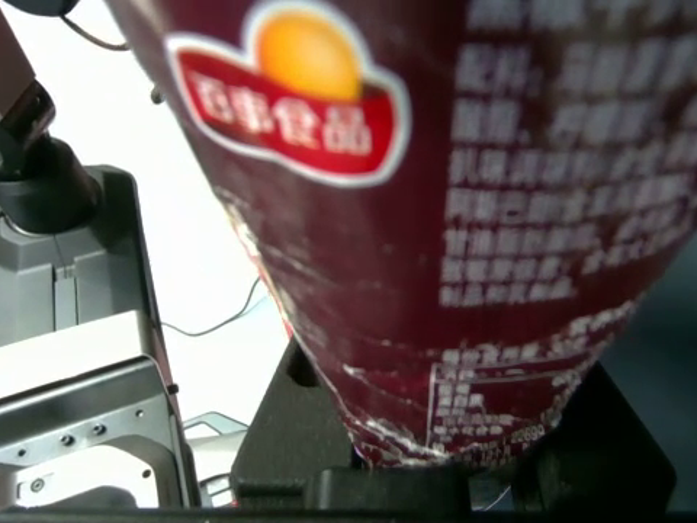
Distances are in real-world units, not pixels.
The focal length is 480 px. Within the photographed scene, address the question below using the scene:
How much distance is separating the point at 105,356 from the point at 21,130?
205 millimetres

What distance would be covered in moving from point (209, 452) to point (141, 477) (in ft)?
1.79

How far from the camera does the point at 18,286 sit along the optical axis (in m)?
0.48

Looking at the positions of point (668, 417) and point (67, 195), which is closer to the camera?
point (668, 417)

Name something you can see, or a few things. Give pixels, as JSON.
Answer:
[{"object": "held can", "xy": [504, 218]}]

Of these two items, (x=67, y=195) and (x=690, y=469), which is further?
(x=67, y=195)

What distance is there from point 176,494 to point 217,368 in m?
0.83

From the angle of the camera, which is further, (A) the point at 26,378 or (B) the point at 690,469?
(A) the point at 26,378

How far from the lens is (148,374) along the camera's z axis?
1.443 ft

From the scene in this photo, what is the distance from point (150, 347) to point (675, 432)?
0.41m

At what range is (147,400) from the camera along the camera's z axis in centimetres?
44.4

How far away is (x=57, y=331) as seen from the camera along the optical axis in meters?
0.45

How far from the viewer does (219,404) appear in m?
1.13

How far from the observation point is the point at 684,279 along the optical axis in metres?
0.26

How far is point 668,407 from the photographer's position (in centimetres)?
22.9

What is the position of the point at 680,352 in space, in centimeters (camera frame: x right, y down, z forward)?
(18.0, 4.9, 24.3)

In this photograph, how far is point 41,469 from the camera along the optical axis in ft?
1.30

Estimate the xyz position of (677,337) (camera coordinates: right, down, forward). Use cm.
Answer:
(18.1, 4.2, 24.7)
